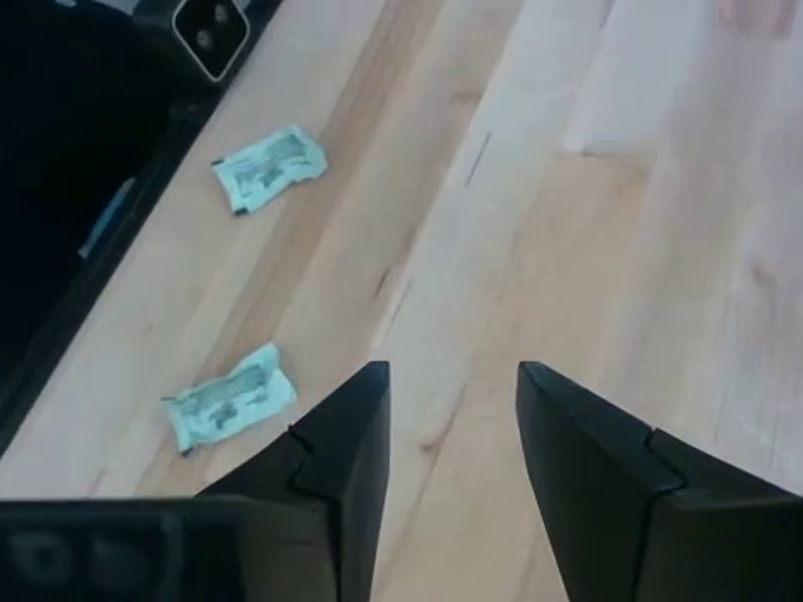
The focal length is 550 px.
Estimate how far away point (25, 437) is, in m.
0.247
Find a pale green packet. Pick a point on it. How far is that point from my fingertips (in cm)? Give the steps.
Where the fingertips would meet: pixel (466, 391), depth ≈ 10.9 cm
Pale green packet: pixel (280, 161), depth ≈ 27.5 cm
Ahead = object depth − fingertip depth = 27.5 − 10.9 = 16.6 cm
Right of the fingertips ≈ -7.8 cm
Down from the fingertips ≈ -8.8 cm
Total distance = √(ahead² + right² + down²) = √(16.6² + (-7.8)² + (-8.8)²) = 20.3 cm
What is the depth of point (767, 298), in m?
0.222
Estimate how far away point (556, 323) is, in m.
0.231
